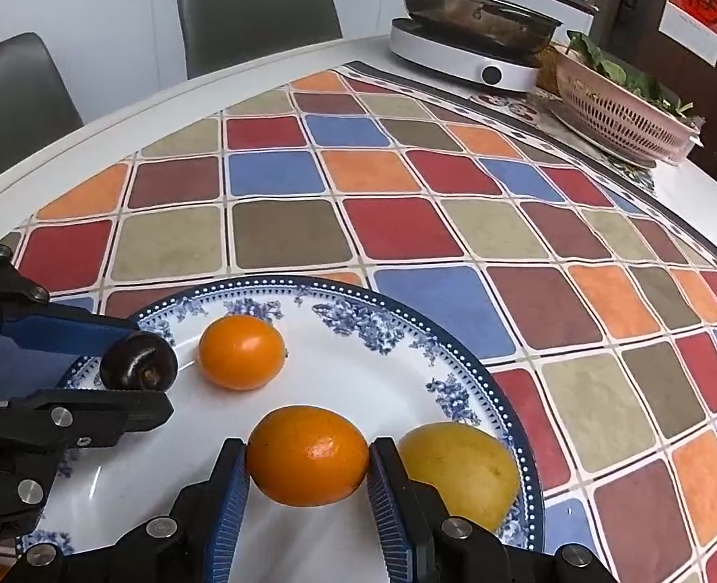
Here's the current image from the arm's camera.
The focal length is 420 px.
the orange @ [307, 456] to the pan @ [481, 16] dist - 22.8 inches
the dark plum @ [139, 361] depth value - 5.1 inches
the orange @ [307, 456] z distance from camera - 4.0 inches
